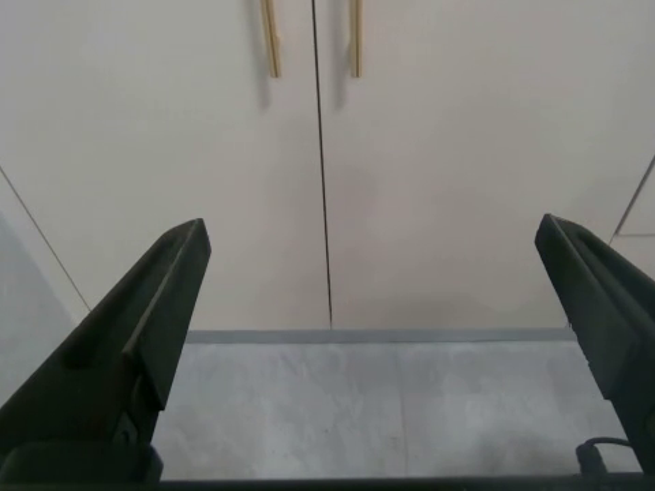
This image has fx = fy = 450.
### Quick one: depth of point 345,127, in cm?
The depth is 50.7 centimeters.

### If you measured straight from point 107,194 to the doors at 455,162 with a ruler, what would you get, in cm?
43.8 centimeters

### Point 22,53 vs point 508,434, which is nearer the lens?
Should be point 22,53.

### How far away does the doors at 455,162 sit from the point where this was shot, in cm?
The depth is 53.5 centimeters.

